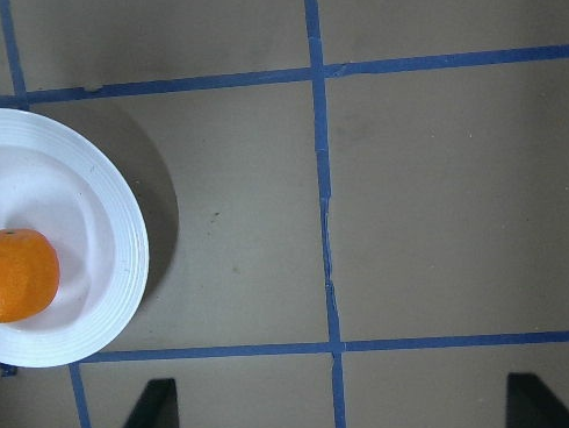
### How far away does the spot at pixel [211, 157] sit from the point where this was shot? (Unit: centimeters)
44.6 cm

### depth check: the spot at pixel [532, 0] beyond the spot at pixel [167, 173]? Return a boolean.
false

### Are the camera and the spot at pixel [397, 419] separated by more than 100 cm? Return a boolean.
false

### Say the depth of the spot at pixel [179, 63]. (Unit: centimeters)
42.7 cm

